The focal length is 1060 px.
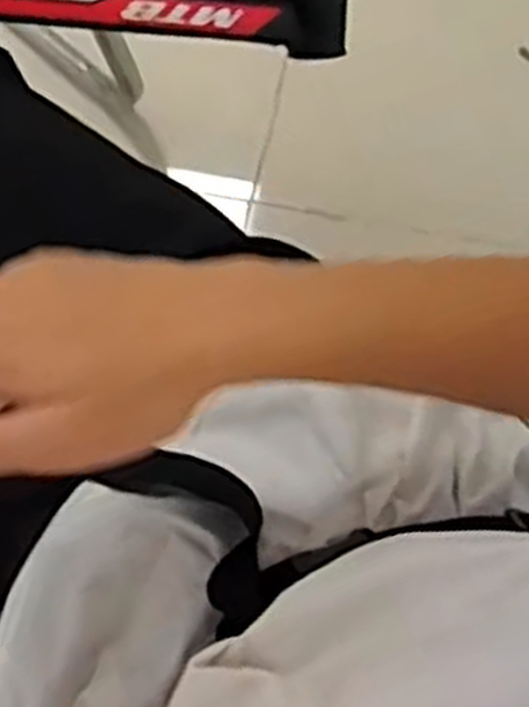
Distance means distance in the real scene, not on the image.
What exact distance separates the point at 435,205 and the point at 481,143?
0.087m

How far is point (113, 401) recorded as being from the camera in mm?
359

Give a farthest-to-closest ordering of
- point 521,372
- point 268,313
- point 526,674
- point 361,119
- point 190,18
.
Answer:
point 361,119 → point 190,18 → point 521,372 → point 268,313 → point 526,674

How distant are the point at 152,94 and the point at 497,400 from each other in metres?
0.894

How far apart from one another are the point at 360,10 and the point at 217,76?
0.181 metres

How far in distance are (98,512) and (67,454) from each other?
0.511 feet

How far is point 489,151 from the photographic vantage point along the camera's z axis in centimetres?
118.2

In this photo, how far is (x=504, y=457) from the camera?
0.536m

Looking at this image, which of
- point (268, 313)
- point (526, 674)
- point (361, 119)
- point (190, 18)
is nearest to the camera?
point (526, 674)

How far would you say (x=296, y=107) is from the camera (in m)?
1.220

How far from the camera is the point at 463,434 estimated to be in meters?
0.522

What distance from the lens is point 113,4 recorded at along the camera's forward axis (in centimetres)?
79.2

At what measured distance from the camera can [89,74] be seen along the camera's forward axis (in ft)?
4.058

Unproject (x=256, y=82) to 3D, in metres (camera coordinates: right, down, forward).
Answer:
(-0.009, -0.315, 1.217)

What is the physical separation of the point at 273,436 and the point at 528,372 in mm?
141

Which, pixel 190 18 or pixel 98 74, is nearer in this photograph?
pixel 190 18

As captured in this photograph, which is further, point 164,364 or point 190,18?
point 190,18

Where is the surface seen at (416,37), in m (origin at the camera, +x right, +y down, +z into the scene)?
(0.168, -0.349, 1.155)

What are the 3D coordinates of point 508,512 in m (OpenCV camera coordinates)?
(0.114, 0.074, 0.511)

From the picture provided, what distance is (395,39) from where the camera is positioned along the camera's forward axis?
1.164 meters

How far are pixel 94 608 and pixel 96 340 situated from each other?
0.572 ft

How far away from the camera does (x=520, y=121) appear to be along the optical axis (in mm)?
1199
